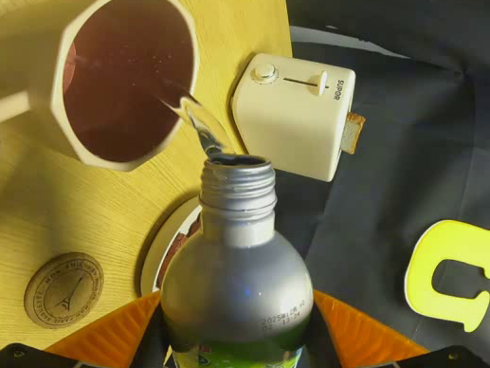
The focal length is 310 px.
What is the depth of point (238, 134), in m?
0.491
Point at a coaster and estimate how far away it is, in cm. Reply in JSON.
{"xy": [63, 290], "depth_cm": 22.6}
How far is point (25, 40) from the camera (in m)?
0.083
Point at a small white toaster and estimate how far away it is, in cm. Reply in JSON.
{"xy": [294, 115], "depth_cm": 40.1}
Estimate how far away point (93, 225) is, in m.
0.255
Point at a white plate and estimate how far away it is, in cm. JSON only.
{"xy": [164, 241], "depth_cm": 33.0}
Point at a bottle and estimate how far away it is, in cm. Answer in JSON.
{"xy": [236, 295], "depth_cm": 9.8}
